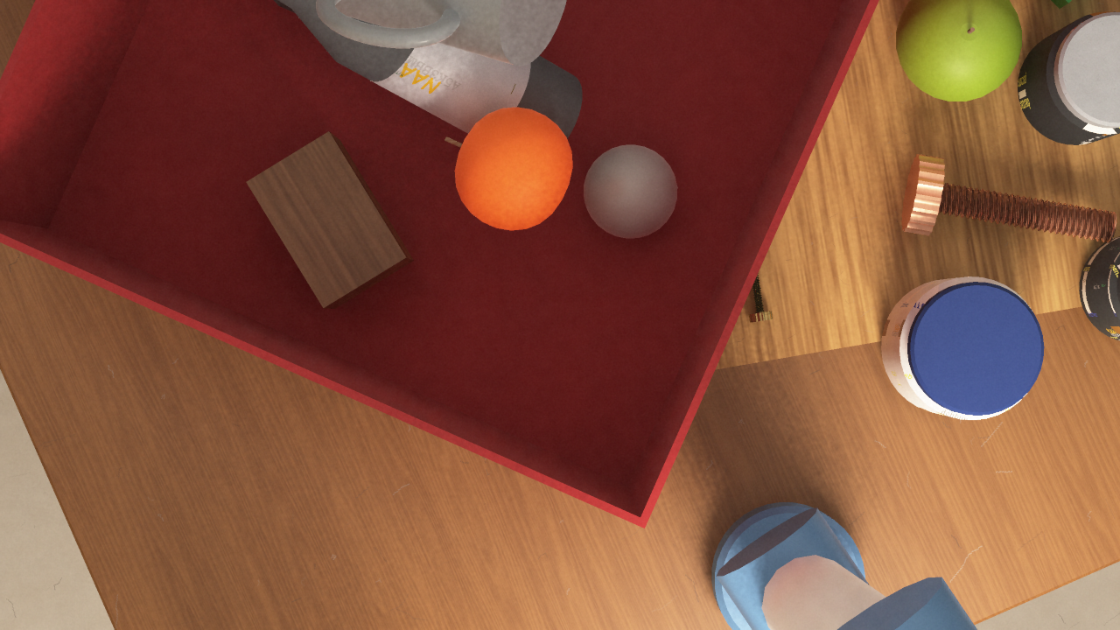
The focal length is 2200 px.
Is the ball at <630, 191> more than 3 m from where the picture was taken?
No.

Compute the depth of the block at <330, 220> in camera coordinates. Use meters.
1.29 m.

Please tell me the depth of point <195, 59> as seen from the camera. Use meters.
1.36 m.

Give me the range from the camera to the bolt at <993, 206>. Use meters.
1.33 m.

How far back from the lens is point <808, 295>? Use meters.
1.36 m.

I want to know how far the jar at <962, 347> is from the camera. Use meters.
1.26 m.

How far is the block at <330, 220> located from the bolt at <993, 206>? Use meters.
0.40 m.

